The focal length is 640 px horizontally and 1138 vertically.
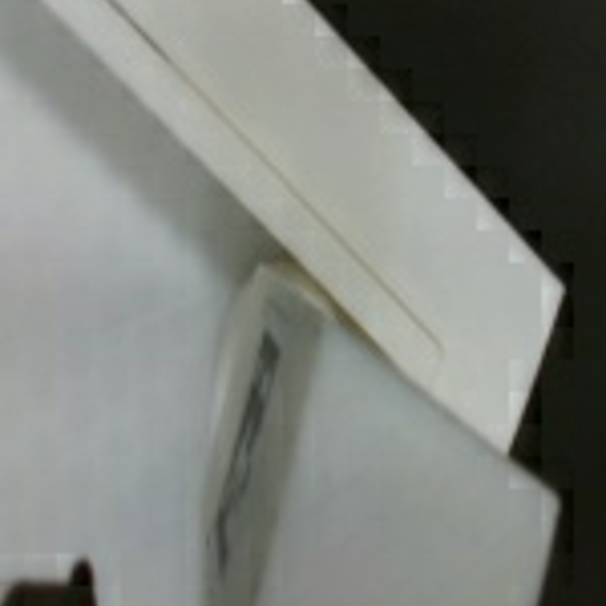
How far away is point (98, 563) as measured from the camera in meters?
0.171

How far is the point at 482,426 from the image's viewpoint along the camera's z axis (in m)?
0.144

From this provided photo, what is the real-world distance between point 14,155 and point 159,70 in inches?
1.95

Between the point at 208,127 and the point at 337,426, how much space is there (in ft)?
0.244

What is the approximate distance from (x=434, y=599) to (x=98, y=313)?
115 mm

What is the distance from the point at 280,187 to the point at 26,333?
0.238 feet

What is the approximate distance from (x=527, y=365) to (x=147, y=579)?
10.2cm

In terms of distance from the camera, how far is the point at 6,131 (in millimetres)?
157

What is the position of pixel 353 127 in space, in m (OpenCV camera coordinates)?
(0.011, -0.021, 0.135)

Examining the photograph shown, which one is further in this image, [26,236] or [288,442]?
[26,236]

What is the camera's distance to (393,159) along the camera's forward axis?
0.447 feet

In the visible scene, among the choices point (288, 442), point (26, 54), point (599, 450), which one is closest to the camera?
point (288, 442)

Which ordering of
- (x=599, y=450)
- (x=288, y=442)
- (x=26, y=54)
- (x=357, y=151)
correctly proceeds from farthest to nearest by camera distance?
(x=599, y=450)
(x=26, y=54)
(x=357, y=151)
(x=288, y=442)

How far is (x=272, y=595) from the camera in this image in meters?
0.070

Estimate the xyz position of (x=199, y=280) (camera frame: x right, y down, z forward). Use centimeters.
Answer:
(-2.6, -0.3, 16.4)

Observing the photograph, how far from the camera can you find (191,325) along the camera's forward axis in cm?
16.5

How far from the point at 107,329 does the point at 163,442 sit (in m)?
0.022

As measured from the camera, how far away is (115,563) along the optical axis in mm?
171

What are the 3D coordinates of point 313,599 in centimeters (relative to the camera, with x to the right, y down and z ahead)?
(0.1, 1.8, 7.0)

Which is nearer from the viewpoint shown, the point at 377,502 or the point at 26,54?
the point at 377,502

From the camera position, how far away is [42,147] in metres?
0.158

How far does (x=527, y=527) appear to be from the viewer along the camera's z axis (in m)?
0.071
